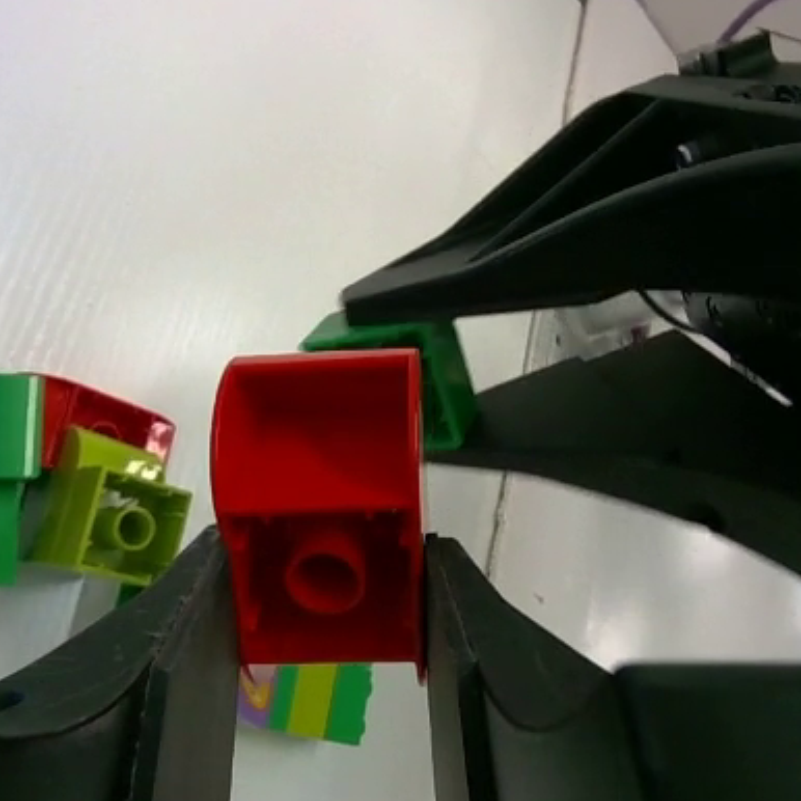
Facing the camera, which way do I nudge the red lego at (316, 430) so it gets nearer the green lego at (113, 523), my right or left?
Right
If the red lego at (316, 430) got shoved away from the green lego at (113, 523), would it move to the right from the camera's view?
Yes
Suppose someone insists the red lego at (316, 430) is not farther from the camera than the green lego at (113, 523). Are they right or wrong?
Right
